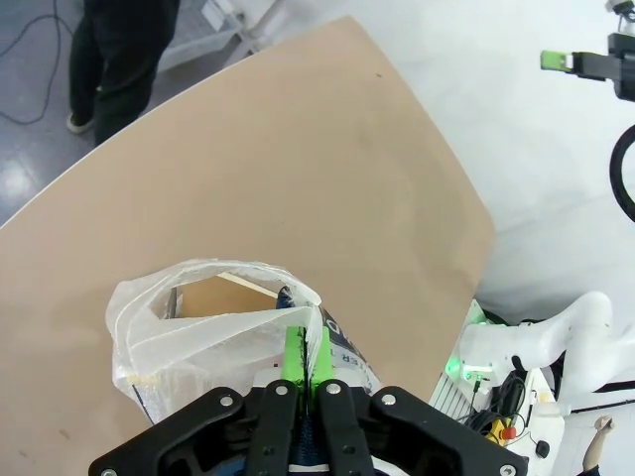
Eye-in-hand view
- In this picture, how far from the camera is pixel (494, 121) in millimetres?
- I'd estimate 1046 mm.
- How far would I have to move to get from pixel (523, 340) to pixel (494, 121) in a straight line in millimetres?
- About 748 mm.
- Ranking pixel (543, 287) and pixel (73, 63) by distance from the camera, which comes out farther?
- That's pixel (543, 287).
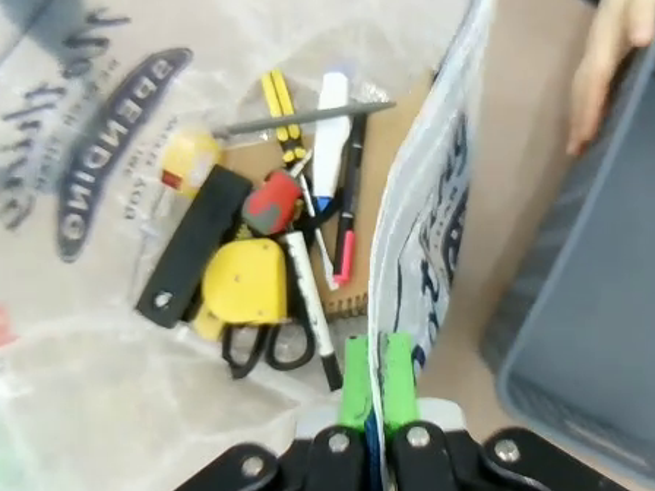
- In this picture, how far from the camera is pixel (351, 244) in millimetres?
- I'd estimate 362 mm.
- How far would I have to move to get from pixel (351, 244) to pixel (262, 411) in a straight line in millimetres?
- About 134 mm.
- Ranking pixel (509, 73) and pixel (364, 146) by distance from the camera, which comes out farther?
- That's pixel (509, 73).
